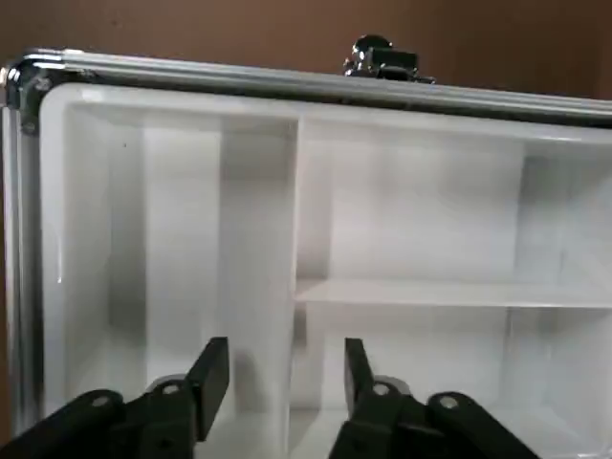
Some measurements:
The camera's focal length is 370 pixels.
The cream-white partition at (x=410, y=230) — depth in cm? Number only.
17.3
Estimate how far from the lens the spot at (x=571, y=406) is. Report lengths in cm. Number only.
18.0
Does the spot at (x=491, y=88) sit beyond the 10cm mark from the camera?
Yes
